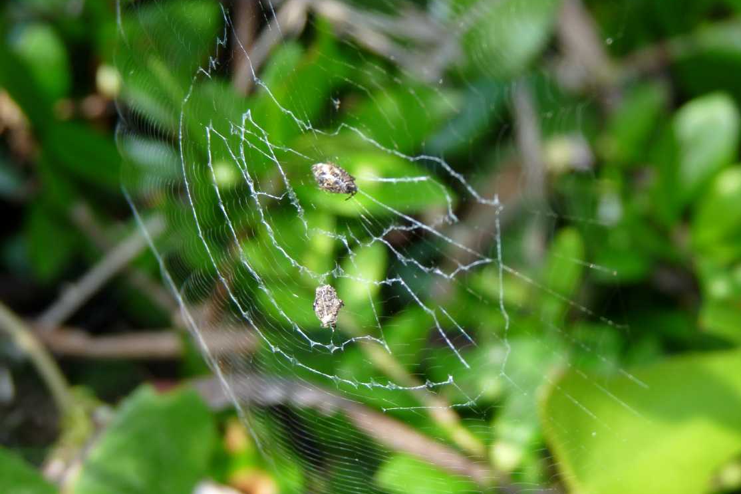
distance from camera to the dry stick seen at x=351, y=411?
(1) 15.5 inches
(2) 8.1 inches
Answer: 1
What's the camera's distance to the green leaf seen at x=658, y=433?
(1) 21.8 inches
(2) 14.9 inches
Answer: 2
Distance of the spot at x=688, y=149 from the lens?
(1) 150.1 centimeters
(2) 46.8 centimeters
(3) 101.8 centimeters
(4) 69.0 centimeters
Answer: 2
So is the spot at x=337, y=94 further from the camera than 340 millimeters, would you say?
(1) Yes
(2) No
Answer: 1
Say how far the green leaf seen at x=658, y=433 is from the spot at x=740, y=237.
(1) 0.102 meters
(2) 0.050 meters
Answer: 1
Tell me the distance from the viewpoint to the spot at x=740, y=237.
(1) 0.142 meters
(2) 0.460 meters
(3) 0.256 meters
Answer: 2
